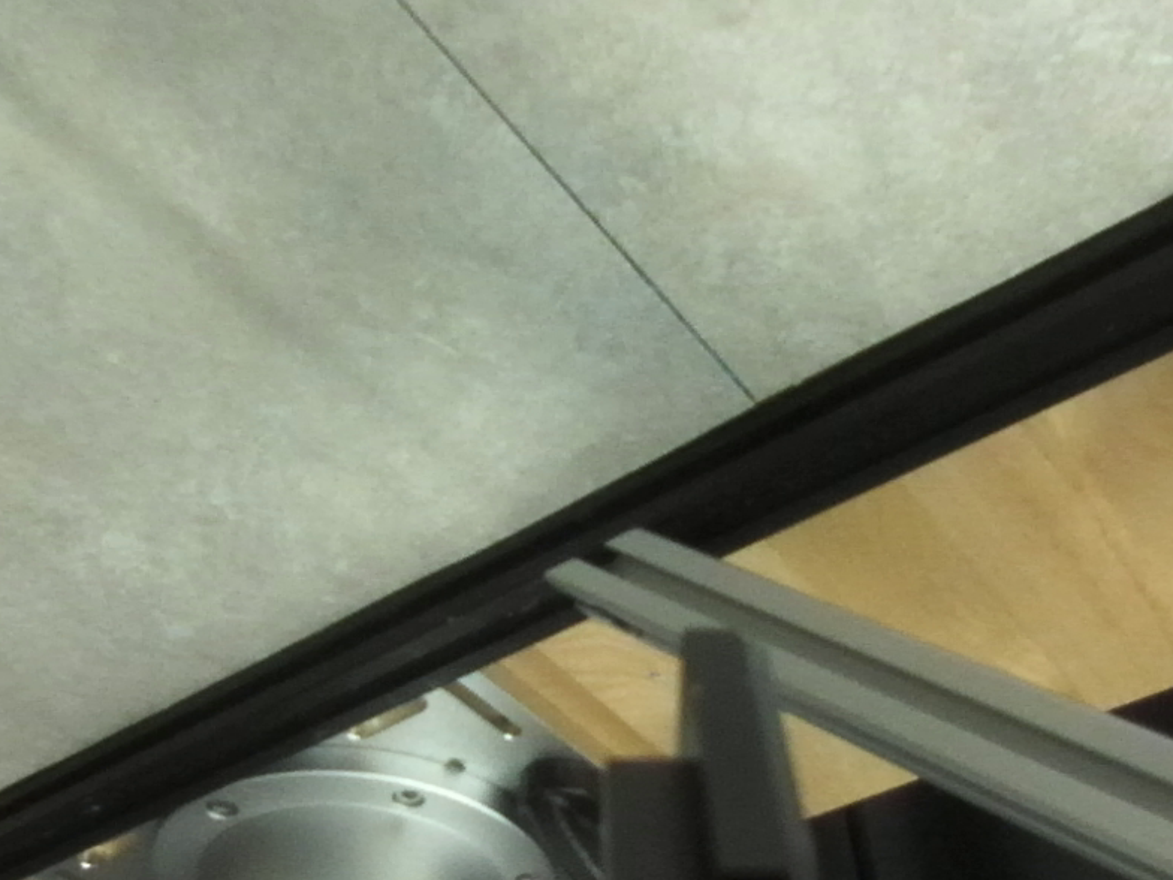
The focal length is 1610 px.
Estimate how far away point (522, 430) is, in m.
0.36
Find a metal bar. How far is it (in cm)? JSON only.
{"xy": [1043, 759], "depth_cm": 26.5}
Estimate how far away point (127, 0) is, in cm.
28.6
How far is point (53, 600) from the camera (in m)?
0.42
